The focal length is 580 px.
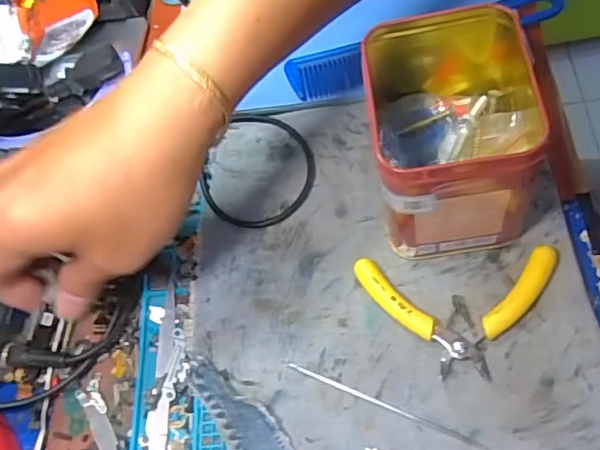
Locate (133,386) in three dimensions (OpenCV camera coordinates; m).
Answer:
(-0.095, 0.092, 0.332)

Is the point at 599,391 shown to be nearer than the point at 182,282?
Yes

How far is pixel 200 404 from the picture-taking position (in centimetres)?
31.4

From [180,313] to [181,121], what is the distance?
135 millimetres

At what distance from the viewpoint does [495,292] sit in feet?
1.031

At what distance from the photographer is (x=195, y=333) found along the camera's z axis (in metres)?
0.333

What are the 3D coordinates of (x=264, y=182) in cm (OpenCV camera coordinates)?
(-2.3, -2.8, 37.6)

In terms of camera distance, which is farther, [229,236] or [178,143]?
[229,236]

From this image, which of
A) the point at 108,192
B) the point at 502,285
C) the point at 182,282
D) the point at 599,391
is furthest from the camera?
the point at 182,282

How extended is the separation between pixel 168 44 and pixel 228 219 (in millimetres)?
132

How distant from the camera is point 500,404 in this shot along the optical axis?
288 millimetres

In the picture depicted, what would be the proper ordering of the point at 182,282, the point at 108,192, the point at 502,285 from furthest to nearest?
the point at 182,282
the point at 502,285
the point at 108,192

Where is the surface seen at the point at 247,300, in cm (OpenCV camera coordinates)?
(-3.1, 4.4, 34.0)

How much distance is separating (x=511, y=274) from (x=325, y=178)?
12.6cm

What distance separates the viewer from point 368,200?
1.167 ft

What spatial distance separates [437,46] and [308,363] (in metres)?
0.195

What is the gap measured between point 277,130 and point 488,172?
0.174m

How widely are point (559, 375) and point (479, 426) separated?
0.048 m

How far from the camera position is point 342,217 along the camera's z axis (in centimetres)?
35.2

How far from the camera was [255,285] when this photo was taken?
0.344 metres

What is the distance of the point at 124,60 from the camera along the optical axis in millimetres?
430

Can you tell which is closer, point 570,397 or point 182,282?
point 570,397

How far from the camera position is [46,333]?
356mm
